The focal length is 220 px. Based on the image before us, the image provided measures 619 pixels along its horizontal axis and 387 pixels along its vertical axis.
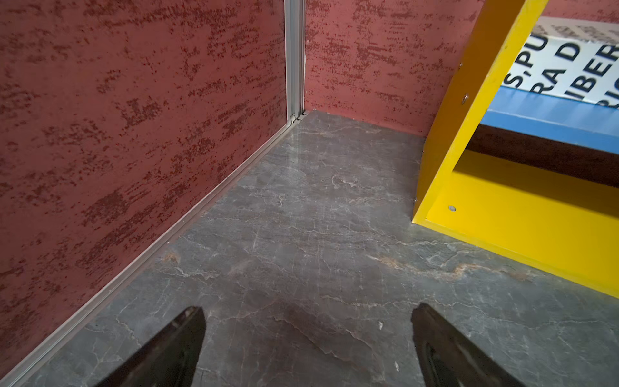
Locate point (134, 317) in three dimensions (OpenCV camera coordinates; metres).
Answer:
(-0.157, 0.106, 0.196)

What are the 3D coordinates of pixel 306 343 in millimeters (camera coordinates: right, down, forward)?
(-1, 122, 187)

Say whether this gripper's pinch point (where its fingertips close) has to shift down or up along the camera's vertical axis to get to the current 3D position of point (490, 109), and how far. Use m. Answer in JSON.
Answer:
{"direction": "up", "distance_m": 0.115}

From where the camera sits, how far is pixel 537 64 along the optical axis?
0.20 m

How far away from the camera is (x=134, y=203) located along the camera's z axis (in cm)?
26.2

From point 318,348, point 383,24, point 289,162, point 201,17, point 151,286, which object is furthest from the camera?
point 383,24

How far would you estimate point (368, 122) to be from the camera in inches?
19.99

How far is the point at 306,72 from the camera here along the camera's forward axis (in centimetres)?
50.4

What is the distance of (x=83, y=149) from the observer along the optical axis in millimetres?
205

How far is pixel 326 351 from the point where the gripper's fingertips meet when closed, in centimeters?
11.8

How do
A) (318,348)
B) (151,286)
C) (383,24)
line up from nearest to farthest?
(318,348) < (151,286) < (383,24)

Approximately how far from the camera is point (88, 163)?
21.1cm

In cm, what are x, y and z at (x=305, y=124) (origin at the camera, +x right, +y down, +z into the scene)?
(-0.3, -13.6, 46.4)

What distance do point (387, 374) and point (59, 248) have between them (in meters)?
0.32

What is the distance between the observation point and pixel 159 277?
0.22m

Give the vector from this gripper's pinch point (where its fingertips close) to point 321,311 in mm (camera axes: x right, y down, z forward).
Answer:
(14, 55, 111)

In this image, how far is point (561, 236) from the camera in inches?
10.34

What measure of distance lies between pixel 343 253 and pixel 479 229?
17.3 centimetres

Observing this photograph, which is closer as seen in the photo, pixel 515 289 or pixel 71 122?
pixel 71 122

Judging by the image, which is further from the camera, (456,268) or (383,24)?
(383,24)

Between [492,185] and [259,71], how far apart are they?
425 millimetres

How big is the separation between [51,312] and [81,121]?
183mm

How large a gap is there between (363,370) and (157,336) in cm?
16.6

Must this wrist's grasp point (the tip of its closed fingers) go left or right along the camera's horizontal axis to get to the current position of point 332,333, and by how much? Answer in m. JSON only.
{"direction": "right", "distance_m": 0.022}

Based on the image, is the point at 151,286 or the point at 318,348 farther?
the point at 151,286

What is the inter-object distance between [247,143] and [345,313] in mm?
342

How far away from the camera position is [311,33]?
45.4 cm
